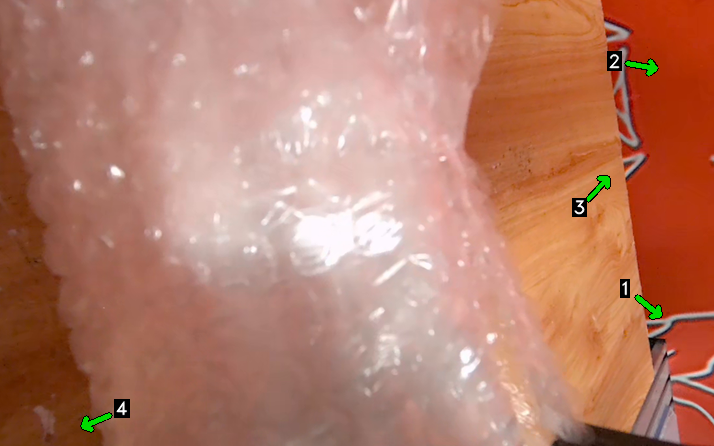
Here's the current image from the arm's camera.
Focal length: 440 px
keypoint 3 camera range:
44.8 cm.
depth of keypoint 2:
53.6 cm.
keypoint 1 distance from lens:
58.1 cm.
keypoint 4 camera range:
10.7 cm.
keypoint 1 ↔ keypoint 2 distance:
27.9 cm.
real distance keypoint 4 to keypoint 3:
46.9 cm.
